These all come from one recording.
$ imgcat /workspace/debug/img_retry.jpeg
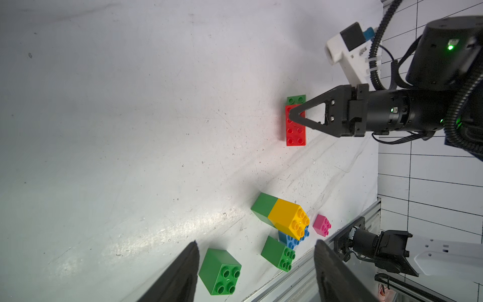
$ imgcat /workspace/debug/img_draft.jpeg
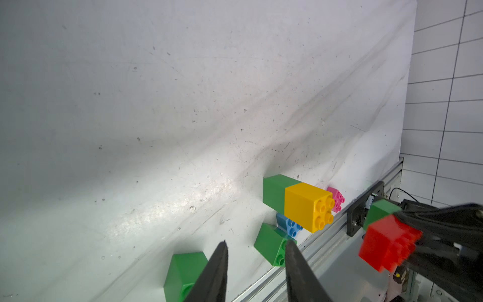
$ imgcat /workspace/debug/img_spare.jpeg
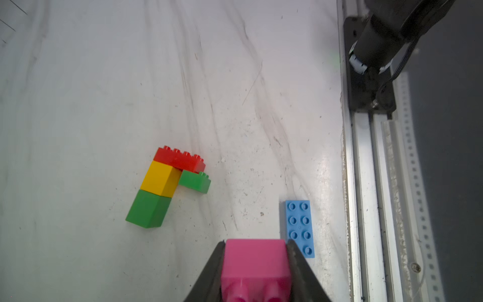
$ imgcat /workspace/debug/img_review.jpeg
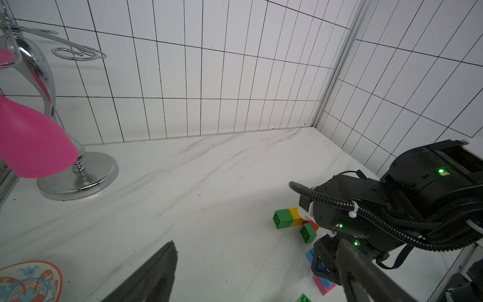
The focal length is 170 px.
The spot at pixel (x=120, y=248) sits 32.8 cm from the camera.
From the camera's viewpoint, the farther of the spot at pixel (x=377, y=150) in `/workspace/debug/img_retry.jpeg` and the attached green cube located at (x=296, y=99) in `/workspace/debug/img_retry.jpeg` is the spot at pixel (x=377, y=150) in `/workspace/debug/img_retry.jpeg`.
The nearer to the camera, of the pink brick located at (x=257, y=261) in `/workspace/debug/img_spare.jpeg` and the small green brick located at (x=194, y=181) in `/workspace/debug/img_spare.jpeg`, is the pink brick.
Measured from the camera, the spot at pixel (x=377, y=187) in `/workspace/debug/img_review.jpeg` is 21.1 cm away.
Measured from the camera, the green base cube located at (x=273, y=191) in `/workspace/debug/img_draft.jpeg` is 20.8 cm away.
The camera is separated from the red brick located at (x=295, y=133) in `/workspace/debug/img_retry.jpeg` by 29.3 cm.
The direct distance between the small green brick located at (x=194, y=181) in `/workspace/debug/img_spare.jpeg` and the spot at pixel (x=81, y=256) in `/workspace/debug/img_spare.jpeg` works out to 18.2 cm.
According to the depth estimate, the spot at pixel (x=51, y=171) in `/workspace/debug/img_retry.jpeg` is 13.5 cm from the camera.
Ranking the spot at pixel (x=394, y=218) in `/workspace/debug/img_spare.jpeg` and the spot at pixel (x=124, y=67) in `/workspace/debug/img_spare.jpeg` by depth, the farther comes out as the spot at pixel (x=124, y=67) in `/workspace/debug/img_spare.jpeg`.
